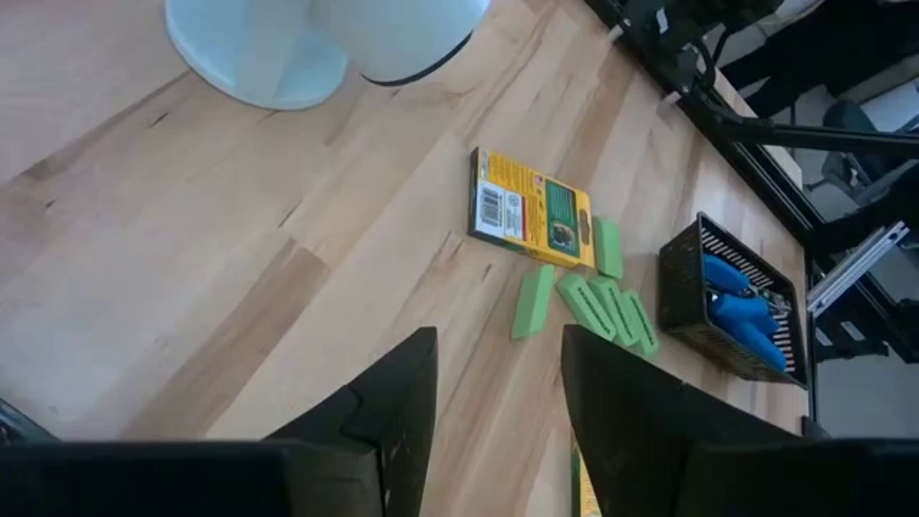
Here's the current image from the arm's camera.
1. Are my fingertips within 20 centimeters of the box near [532, 217]? True or false?
False
